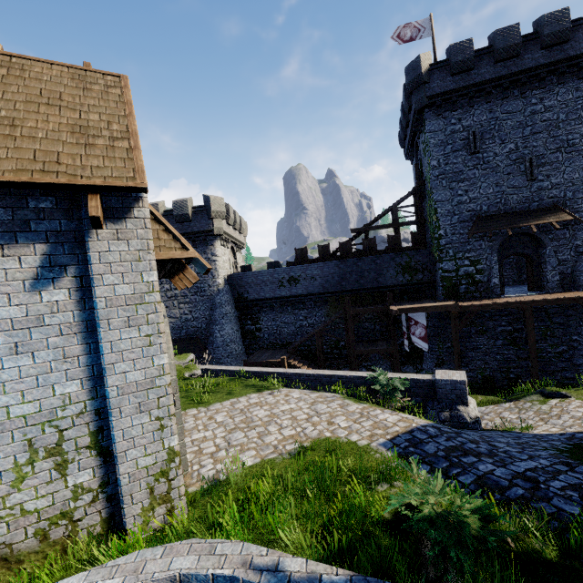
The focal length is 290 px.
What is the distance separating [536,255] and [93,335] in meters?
25.5

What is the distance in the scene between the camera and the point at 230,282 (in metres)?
27.1

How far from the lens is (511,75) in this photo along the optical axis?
1884cm

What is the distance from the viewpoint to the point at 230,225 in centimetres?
2816

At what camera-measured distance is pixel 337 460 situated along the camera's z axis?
20.4ft

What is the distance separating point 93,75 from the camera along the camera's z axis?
6207mm

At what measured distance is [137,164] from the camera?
16.5 ft

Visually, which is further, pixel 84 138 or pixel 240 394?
pixel 240 394

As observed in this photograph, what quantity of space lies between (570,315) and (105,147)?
83.6ft

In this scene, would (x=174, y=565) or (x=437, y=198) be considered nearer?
(x=174, y=565)

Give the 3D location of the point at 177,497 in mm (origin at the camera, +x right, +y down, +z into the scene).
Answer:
(-2057, 3713, 5246)

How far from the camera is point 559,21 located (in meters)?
17.5

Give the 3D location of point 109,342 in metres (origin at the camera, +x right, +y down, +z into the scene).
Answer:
(-3.02, 0.84, 4.84)

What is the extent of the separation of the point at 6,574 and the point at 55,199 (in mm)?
5727

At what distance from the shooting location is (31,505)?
4.49 meters

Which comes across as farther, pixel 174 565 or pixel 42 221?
pixel 42 221

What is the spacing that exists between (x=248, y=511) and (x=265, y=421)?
3489 mm

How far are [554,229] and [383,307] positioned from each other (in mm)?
11868

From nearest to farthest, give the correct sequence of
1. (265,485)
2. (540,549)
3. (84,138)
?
(540,549)
(84,138)
(265,485)

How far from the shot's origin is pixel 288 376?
1366 centimetres

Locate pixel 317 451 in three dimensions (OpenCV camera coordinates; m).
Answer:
(0.62, 3.84, 7.00)

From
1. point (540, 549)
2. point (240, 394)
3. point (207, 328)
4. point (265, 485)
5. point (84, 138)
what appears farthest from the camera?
point (207, 328)

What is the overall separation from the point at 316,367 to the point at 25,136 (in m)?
20.6
